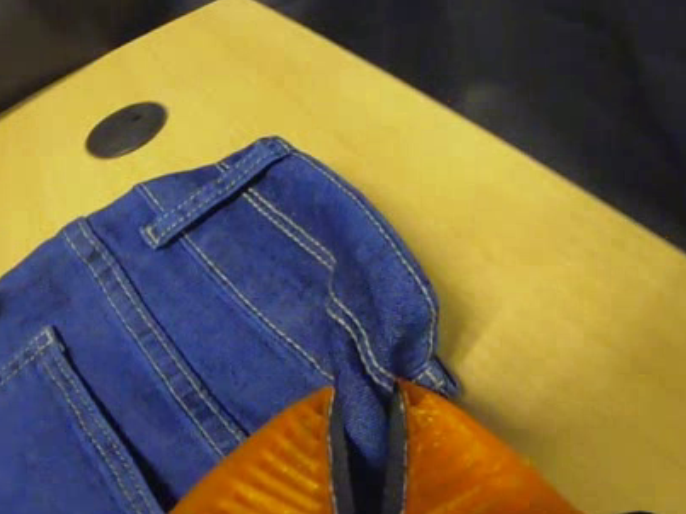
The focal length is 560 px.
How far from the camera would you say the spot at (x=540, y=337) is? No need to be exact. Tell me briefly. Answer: 186 millimeters.
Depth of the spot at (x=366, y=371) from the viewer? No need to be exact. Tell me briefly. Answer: Maybe 166 millimeters.
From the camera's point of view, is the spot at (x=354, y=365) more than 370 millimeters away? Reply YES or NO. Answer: NO
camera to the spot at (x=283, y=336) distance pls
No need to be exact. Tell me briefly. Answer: Maybe 193 millimeters.
